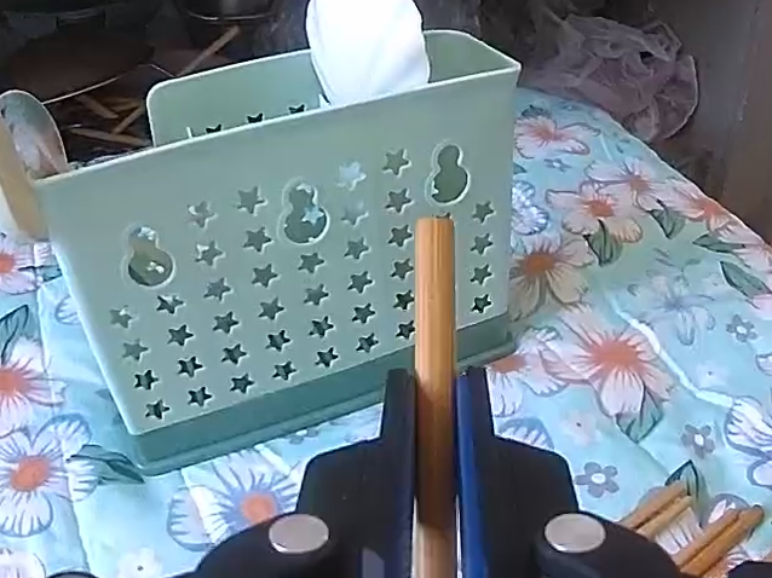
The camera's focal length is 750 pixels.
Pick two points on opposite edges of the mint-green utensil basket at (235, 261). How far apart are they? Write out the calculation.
Physical size ≈ 15.4 cm
Edges: (254, 61), (366, 401)
Apparent size = √((366 - 254)² + (401 - 61)²) = 358 px
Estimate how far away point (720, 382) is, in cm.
33.8
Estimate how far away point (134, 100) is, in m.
0.631
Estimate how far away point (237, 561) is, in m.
0.072
